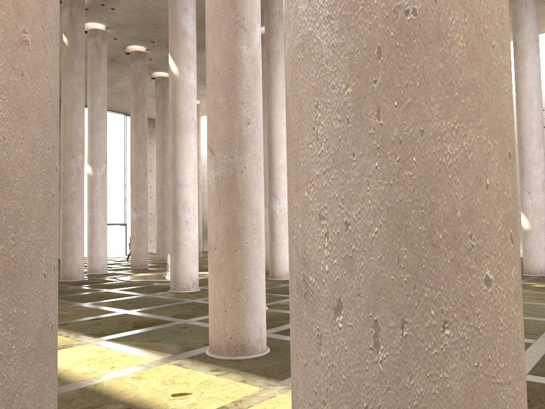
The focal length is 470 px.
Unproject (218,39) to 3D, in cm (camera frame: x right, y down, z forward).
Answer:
(-74, -226, 646)

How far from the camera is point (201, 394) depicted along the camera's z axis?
191 inches

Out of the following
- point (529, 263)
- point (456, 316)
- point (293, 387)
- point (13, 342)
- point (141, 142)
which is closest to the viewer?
point (456, 316)

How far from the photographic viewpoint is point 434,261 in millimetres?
1333

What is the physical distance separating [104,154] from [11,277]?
19.0 m

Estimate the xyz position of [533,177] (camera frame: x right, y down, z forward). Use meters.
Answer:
(8.66, -0.91, 15.66)

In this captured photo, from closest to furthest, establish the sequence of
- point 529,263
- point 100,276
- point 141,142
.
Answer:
point 529,263 → point 100,276 → point 141,142

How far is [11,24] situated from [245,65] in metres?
4.58

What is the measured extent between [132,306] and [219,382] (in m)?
6.09

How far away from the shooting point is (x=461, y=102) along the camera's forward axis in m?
1.37

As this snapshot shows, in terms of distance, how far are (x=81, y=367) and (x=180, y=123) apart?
8.60 m

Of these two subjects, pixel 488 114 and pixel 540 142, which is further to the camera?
pixel 540 142

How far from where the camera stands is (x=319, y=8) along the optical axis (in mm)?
1505

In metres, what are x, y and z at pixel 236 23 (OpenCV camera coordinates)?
(-0.50, -2.47, 6.43)

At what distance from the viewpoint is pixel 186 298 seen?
1183 centimetres

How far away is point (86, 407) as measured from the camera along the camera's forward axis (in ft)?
14.9

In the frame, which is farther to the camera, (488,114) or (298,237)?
(298,237)

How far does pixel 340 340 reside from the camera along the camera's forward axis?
55.7 inches

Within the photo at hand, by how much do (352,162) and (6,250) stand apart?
1524 millimetres

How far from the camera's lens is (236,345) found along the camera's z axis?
620 cm

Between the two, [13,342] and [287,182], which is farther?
[13,342]

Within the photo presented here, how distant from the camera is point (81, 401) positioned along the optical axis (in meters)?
4.72

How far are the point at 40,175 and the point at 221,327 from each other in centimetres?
446
